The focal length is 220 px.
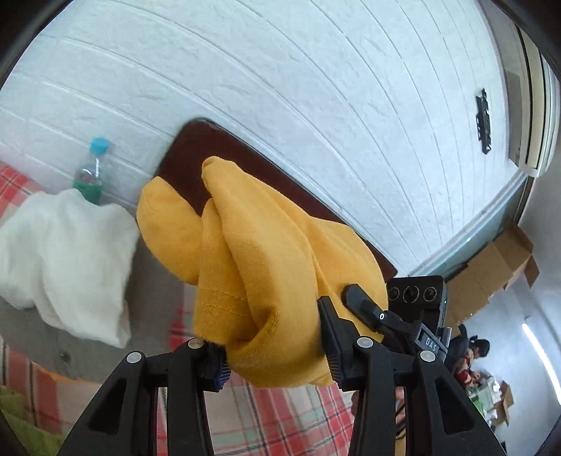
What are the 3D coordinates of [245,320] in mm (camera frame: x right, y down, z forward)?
(-14, 30, 82)

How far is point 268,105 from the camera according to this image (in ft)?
0.872

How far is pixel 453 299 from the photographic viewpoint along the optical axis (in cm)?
105.0

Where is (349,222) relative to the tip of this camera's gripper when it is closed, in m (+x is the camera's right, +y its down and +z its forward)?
(0.165, -0.092, 0.378)

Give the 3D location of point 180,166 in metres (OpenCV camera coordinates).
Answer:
(-0.152, -0.119, 0.284)

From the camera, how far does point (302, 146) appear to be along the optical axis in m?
0.331

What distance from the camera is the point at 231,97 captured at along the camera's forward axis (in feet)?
0.797

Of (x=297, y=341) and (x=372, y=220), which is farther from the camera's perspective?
(x=372, y=220)

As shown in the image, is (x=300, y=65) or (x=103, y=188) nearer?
(x=300, y=65)

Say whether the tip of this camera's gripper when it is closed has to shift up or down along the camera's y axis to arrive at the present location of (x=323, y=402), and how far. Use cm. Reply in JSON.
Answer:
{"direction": "down", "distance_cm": 32.3}

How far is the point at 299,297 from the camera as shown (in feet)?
0.295

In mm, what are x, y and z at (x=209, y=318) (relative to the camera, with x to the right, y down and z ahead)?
(-28, 29, 78)

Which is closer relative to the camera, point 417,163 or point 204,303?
point 204,303

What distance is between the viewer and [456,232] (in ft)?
2.454

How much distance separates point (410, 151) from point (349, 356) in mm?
463

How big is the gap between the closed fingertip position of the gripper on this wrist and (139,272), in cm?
22.8

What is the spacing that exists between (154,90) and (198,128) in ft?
0.301

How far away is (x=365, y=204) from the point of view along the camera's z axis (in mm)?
473

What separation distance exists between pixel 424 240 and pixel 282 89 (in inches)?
29.06

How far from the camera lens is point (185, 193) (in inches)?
12.63

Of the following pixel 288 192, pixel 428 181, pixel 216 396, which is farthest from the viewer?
pixel 428 181

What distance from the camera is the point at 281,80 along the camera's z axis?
0.784 feet

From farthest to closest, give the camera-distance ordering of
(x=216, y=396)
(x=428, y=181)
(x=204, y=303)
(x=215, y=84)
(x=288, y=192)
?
(x=428, y=181) > (x=288, y=192) > (x=216, y=396) > (x=215, y=84) > (x=204, y=303)

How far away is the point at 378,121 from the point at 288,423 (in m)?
0.573

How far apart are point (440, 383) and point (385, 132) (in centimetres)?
40.9

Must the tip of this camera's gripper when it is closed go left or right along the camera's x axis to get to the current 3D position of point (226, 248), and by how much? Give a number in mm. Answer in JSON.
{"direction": "left", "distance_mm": 23}
